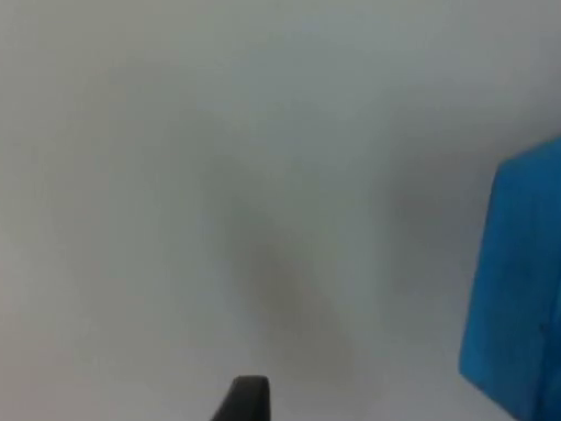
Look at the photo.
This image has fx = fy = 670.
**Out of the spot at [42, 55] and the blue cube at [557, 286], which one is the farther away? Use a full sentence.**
In terms of distance to the camera, between the spot at [42, 55] and the blue cube at [557, 286] the larger belongs to the spot at [42, 55].

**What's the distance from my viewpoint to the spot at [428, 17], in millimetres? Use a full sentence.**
Measured from the camera, the spot at [428, 17] is 161 millimeters away.

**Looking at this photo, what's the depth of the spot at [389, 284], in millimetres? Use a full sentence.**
In camera coordinates, the spot at [389, 284] has a depth of 156 millimeters.

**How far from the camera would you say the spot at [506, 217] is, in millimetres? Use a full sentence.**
Relative to the camera, the spot at [506, 217] sits at a depth of 139 millimeters.

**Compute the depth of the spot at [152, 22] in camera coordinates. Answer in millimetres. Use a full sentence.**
The distance from the camera to the spot at [152, 22] is 163 millimeters.

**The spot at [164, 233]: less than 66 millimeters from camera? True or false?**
false

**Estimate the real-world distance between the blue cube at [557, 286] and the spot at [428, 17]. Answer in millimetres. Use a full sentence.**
A straight line from the blue cube at [557, 286] to the spot at [428, 17] would be 80 millimeters long.

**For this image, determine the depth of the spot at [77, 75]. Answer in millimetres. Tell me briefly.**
The spot at [77, 75] sits 163 millimeters from the camera.

